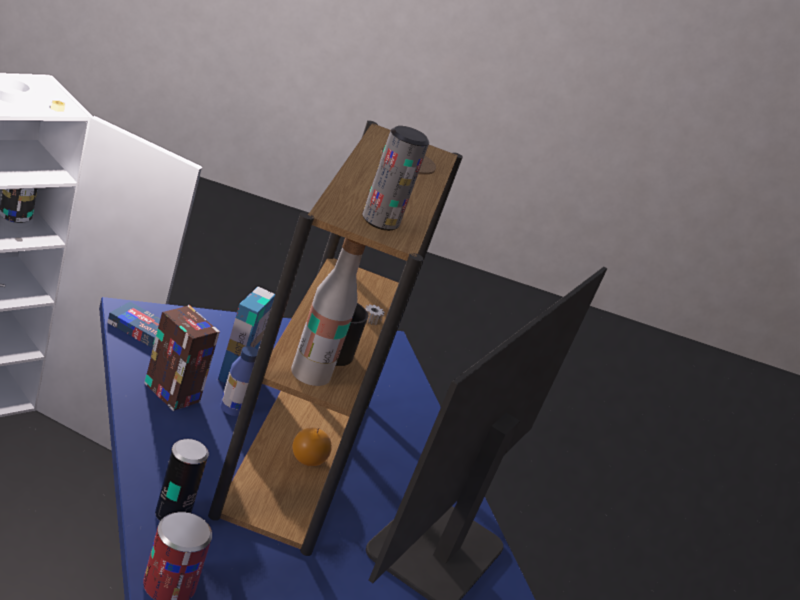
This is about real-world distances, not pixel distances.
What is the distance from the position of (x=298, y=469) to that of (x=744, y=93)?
3187 millimetres

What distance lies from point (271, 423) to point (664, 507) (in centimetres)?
213.9

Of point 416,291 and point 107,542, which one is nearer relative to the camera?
point 107,542

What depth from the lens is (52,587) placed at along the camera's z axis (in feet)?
8.131

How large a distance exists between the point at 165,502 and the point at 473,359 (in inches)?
101.01

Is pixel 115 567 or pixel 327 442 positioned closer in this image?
pixel 327 442

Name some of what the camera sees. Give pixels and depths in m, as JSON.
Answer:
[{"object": "bottle", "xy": [329, 319], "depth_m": 1.455}]

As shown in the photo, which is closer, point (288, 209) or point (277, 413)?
point (277, 413)

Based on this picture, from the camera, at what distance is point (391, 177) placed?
4.458 feet

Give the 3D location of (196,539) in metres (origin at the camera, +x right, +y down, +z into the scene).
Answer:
(-0.275, 0.323, 1.406)

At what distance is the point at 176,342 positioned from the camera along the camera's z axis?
1757mm

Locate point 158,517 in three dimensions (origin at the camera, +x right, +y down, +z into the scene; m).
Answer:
(-0.362, 0.326, 1.561)

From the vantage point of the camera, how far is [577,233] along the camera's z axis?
15.173ft

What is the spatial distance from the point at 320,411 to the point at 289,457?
16.0cm

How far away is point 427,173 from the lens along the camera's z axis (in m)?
1.623

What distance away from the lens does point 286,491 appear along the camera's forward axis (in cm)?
170.0

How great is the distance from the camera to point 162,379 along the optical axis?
1.802 metres

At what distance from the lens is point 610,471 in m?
3.666
